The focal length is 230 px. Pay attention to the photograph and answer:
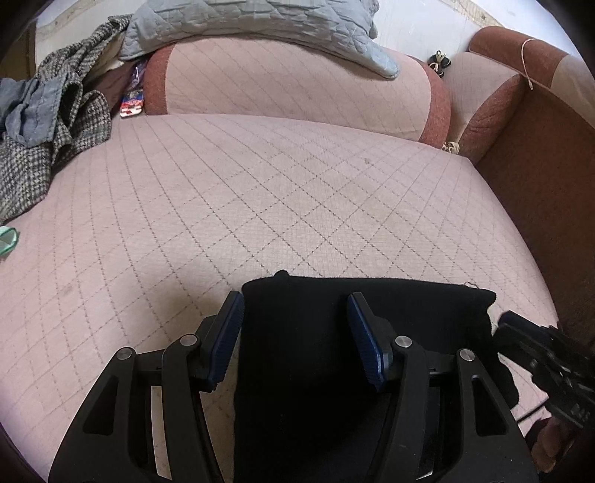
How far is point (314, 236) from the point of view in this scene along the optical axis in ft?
0.747

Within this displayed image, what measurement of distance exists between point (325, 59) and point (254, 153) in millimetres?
294

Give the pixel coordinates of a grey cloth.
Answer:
[26, 111]

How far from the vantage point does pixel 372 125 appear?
460 millimetres

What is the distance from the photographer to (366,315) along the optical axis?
0.311ft

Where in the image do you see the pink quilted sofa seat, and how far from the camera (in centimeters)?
(260, 193), 25.7 centimeters

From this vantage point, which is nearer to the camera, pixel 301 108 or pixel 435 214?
pixel 435 214

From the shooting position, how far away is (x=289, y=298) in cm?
14.4

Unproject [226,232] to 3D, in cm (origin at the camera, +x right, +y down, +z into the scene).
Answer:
(-6.6, -1.0, 21.6)

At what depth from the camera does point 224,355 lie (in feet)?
0.260

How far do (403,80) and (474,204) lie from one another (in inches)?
12.56

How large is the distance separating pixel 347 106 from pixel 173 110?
1.322 feet

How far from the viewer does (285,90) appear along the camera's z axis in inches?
16.11

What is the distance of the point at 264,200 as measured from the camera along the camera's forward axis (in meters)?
0.250

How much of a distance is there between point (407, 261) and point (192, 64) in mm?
561

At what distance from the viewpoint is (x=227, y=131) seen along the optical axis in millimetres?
348

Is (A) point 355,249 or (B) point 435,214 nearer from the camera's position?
(A) point 355,249

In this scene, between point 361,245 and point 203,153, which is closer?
point 361,245

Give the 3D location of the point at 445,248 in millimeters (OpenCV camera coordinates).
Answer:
(191, 6, 245)
